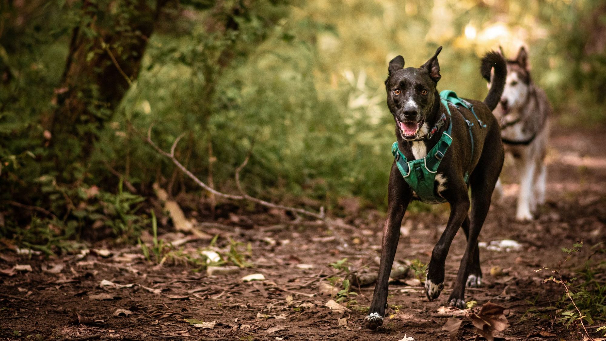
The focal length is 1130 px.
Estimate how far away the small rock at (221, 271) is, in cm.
914.8
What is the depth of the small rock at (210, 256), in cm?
960.2
